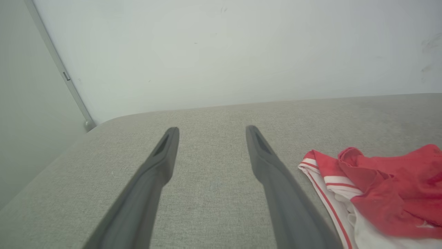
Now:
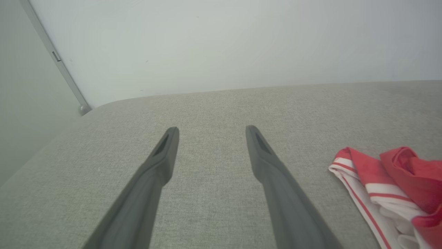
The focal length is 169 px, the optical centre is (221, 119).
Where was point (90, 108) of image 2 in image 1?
[95, 124]
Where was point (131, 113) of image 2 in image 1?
[136, 127]
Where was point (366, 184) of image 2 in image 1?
[325, 177]
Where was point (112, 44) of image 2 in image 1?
[119, 66]
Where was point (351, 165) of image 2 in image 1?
[314, 163]
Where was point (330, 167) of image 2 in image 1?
[299, 166]
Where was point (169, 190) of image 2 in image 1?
[172, 186]
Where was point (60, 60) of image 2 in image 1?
[70, 79]
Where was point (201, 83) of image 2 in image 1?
[198, 99]
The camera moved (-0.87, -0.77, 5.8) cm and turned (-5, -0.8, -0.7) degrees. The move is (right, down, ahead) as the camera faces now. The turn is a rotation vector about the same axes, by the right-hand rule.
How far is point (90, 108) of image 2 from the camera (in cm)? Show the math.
Same point in image 1: (95, 124)
Lens distortion: small
With the camera's turn undone = (95, 124) rotated by (5, 0.8, 0.7) degrees = (98, 108)
Parallax in x = 98 − 90 = 8 px, too small to triangulate
Depth by eye ≈ 76.2 cm
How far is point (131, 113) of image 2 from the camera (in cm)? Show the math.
Same point in image 1: (136, 127)
Lens distortion: small
With the camera's turn undone = (136, 127) rotated by (5, 0.8, 0.7) degrees = (139, 111)
Parallax in x = 139 − 131 = 8 px, too small to triangulate
Depth by eye ≈ 37.4 cm
